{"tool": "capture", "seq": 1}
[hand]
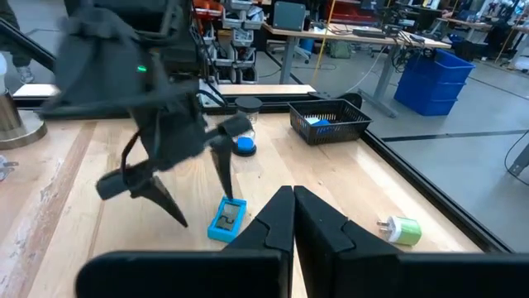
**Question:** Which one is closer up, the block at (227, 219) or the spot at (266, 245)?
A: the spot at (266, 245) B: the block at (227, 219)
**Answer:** A

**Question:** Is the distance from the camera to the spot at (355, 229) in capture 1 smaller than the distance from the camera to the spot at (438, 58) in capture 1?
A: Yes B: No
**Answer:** A

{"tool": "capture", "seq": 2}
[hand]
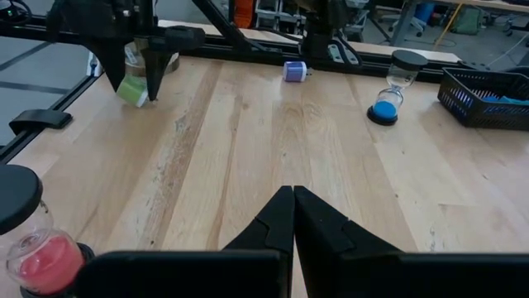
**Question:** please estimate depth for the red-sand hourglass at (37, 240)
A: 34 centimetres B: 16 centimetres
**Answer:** B

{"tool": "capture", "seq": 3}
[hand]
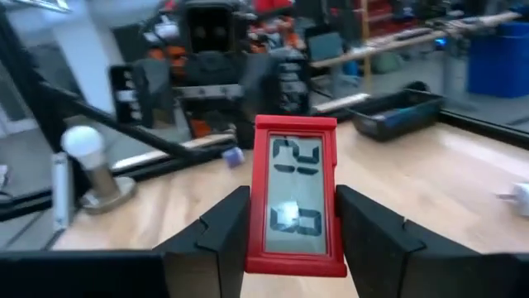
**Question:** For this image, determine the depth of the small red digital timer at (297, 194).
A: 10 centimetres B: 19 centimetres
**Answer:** A

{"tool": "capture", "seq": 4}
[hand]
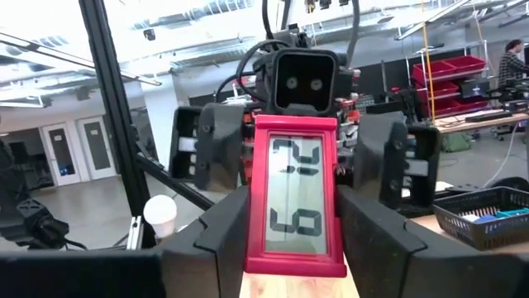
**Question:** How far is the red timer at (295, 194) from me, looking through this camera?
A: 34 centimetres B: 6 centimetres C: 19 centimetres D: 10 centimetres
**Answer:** D

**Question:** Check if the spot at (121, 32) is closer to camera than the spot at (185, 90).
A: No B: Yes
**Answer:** B

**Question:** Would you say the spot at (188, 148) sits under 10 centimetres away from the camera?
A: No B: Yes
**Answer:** A

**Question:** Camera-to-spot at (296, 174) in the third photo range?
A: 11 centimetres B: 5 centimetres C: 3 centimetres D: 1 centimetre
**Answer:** A

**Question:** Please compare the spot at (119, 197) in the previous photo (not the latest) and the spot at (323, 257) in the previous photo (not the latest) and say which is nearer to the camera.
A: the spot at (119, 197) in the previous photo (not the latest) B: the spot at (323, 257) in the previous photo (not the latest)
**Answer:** B

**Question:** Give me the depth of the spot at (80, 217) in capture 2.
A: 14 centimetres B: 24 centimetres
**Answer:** B

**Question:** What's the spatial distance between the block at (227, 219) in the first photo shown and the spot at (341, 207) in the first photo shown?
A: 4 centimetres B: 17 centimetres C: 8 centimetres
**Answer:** B

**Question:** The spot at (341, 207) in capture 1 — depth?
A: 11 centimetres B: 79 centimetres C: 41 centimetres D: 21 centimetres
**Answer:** C

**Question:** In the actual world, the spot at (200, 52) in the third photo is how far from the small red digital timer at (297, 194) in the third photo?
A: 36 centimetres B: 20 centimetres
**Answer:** B

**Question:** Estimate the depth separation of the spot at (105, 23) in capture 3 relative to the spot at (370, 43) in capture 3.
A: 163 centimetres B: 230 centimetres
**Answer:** A

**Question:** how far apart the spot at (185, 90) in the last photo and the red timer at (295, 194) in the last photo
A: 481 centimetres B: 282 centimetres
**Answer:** A

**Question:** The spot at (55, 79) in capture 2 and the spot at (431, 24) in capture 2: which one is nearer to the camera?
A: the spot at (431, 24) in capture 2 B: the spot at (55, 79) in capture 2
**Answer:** B

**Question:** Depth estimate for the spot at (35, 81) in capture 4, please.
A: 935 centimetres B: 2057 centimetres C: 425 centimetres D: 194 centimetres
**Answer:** C

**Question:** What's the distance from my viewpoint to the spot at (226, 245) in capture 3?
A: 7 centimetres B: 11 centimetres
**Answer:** A

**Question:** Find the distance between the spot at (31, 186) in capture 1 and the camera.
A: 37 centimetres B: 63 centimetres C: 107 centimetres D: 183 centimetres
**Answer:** A

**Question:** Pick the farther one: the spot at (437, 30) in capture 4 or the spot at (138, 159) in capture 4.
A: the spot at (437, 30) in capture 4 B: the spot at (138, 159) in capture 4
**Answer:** A

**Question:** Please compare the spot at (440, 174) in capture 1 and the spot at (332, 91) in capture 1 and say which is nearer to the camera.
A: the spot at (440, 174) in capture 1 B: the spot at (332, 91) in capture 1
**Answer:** A

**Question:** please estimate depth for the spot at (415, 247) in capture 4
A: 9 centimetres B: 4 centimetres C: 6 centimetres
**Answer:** C

